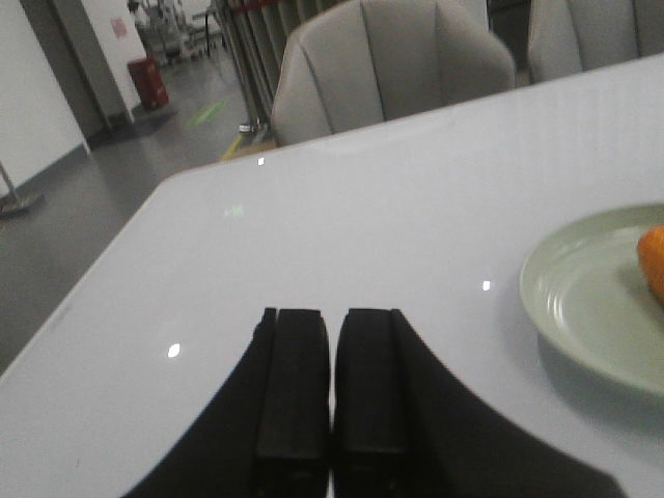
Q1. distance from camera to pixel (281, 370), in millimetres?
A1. 90 mm.

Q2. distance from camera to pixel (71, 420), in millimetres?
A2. 399 mm.

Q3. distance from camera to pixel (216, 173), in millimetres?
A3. 840 mm.

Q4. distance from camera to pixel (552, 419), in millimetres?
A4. 292 mm.

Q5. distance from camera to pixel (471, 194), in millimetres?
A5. 560 mm.

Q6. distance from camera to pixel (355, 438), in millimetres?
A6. 79 mm.

